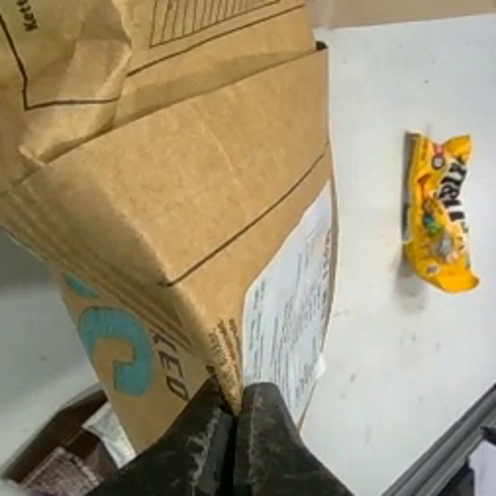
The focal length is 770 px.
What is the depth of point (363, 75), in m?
0.507
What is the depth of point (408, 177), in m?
0.569
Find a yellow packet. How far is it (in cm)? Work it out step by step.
Location: (434, 236)
Endpoints: (435, 144), (442, 289)
Size in pixels = sqrt((442 - 435)^2 + (289 - 144)^2) = 145 px
Actual size: about 10.8 cm
Distance from the camera = focal length * actual size / size in pixels = 770 * 10.8 / 145 = 57.4 cm
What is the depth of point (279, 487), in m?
0.091
